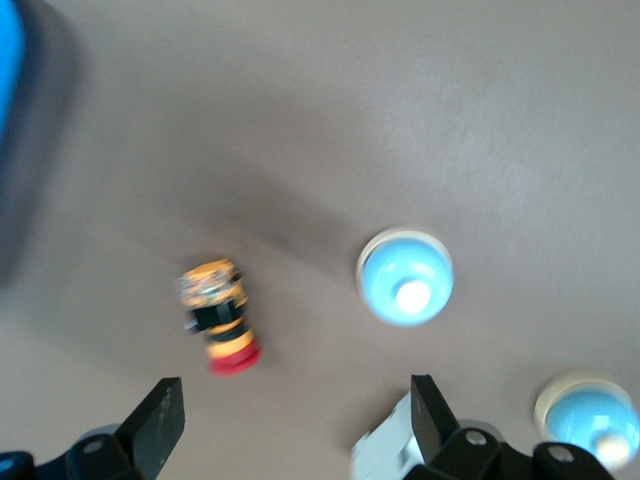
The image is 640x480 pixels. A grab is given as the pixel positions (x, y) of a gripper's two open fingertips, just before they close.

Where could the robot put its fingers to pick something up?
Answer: [[186, 324], [270, 296]]

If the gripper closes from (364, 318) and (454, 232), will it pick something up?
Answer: Yes

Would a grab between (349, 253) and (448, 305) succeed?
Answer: Yes

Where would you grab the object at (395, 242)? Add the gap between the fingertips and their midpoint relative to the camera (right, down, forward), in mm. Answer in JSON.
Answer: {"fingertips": [[348, 291], [462, 254]], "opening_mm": 81, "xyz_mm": [56, 22, 265]}

